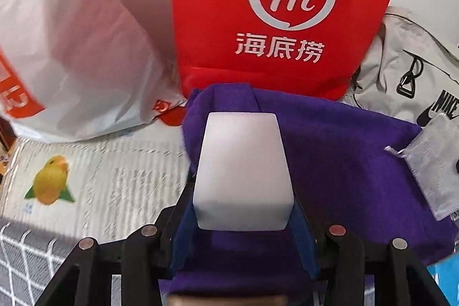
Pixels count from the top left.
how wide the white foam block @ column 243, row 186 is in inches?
approximately 1.9 in
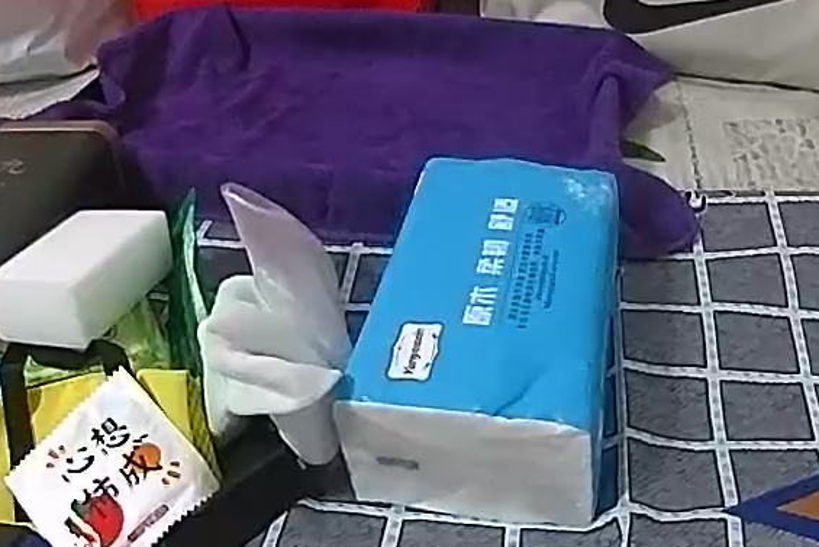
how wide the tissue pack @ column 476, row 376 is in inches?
approximately 3.4 in
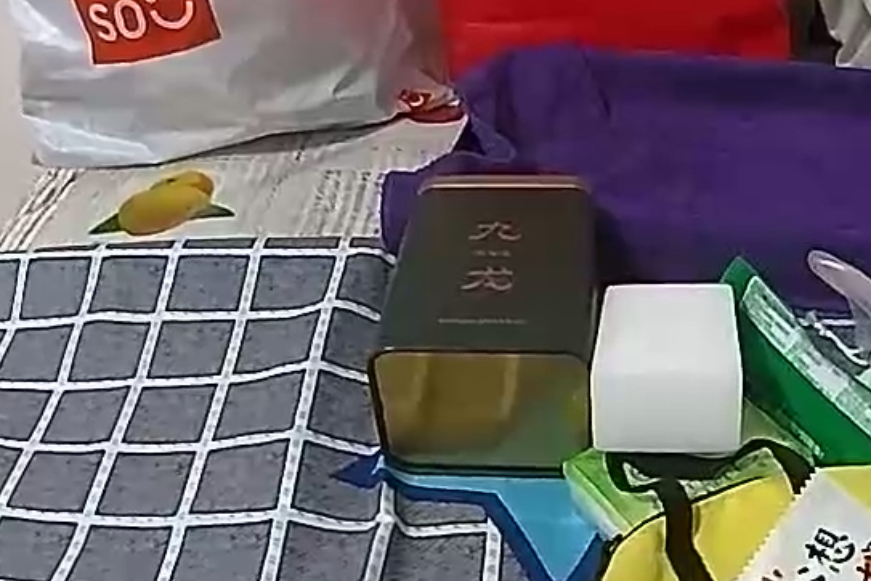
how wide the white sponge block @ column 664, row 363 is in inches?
approximately 1.9 in
